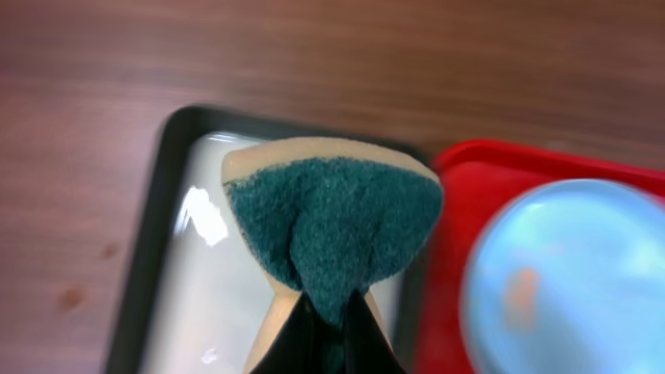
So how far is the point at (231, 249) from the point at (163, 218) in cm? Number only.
5.2
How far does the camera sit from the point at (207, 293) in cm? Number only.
24.4
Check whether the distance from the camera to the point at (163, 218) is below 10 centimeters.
no
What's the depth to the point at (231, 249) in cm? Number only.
24.7
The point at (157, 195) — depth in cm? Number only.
23.5
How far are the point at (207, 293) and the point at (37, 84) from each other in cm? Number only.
21.0
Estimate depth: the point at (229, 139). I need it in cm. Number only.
25.6
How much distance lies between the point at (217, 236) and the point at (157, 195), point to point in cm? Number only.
5.0
